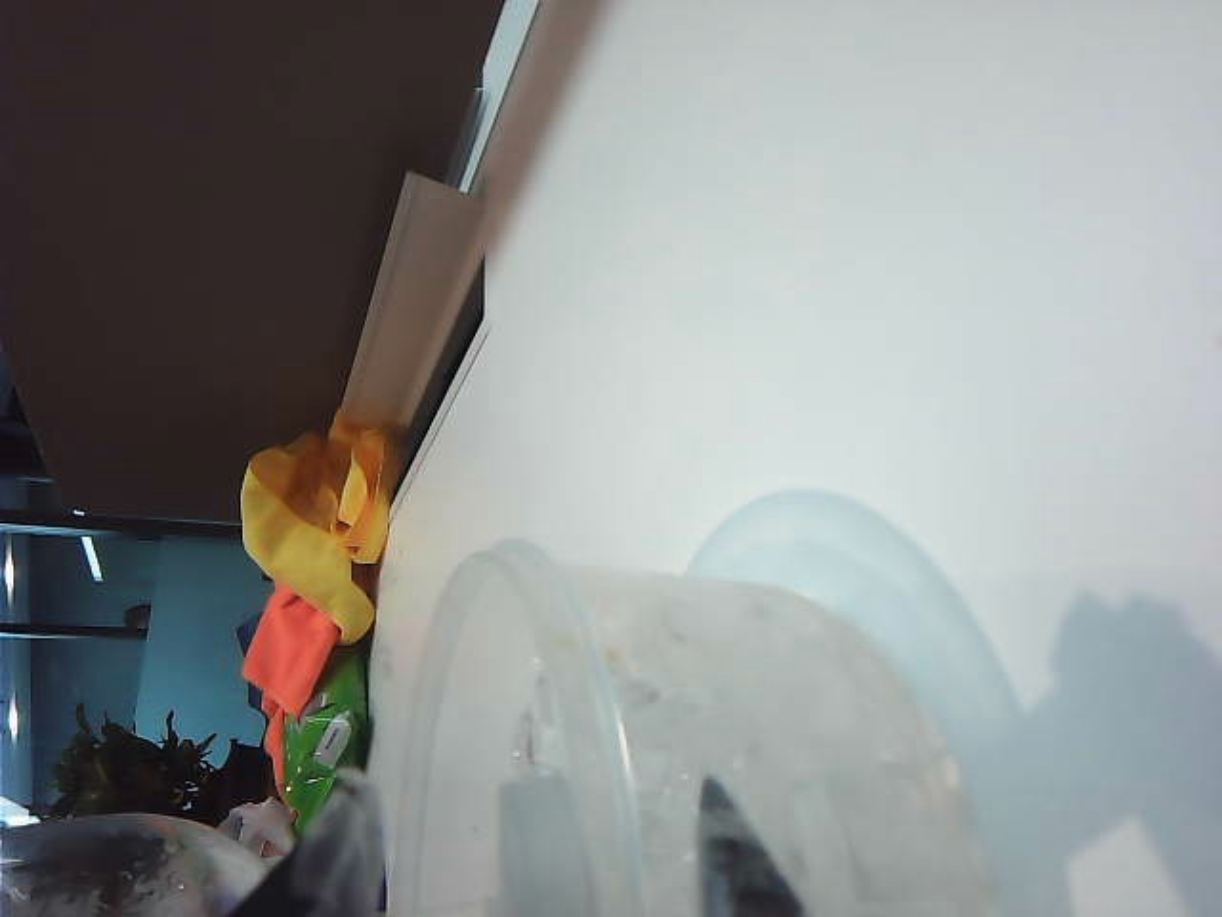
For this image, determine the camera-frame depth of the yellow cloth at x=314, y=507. approximately 88.0 centimeters
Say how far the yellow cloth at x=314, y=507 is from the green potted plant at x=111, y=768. approximately 33.9 centimeters
